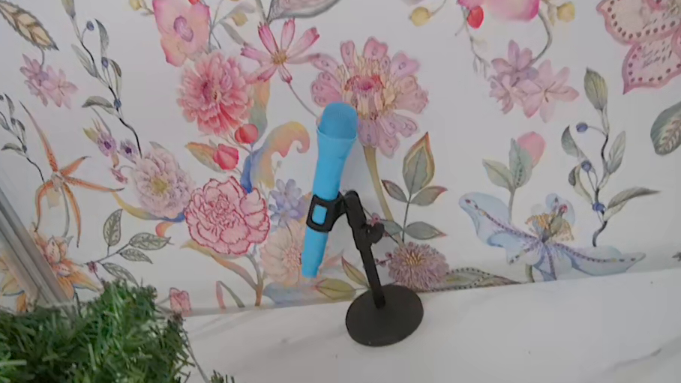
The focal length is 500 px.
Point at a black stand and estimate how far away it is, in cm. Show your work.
Position in the image: (385, 311)
Opposite edges: (339, 197), (394, 342)
Size in pixels = √((394 - 339)² + (342 - 197)²) = 155 px
Physical size ≈ 19.9 cm
Distance = focal length · physical size / size in pixels = 500 · 19.9 / 155 = 64.2 cm
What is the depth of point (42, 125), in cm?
81.0
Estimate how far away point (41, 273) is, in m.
0.980
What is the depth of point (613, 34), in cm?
54.2
